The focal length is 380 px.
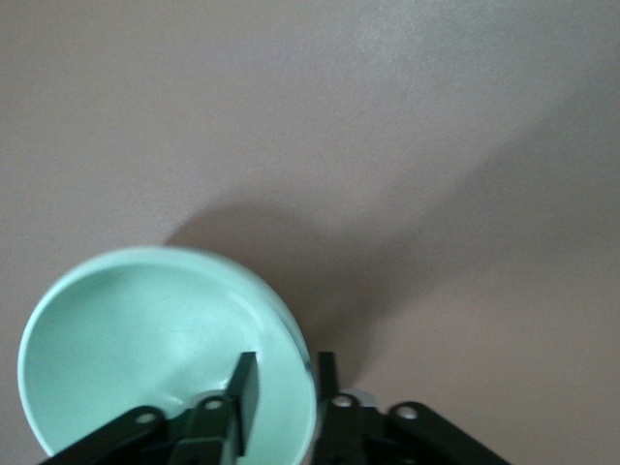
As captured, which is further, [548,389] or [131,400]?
[548,389]

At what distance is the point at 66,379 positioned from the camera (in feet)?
0.54

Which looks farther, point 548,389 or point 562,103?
point 548,389

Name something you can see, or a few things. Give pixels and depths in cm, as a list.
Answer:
- green bowl (136,349): 18.7 cm

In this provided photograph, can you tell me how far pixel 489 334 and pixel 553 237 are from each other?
0.201 ft

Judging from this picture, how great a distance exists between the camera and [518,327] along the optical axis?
0.20 meters

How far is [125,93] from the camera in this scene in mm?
193

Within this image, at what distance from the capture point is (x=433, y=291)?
20.2cm

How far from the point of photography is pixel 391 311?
206 mm

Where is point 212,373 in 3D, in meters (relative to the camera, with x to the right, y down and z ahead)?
(-0.052, 0.073, 0.195)

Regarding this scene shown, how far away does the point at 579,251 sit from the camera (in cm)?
19.1

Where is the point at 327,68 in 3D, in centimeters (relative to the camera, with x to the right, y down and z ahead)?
(0.8, -8.1, 18.3)

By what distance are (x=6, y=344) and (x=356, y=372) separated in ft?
0.69

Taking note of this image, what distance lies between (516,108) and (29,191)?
0.857ft

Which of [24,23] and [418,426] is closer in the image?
[418,426]

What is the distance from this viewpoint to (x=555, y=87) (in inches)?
6.97

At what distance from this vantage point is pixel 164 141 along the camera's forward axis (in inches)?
7.73

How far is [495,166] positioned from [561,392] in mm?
133
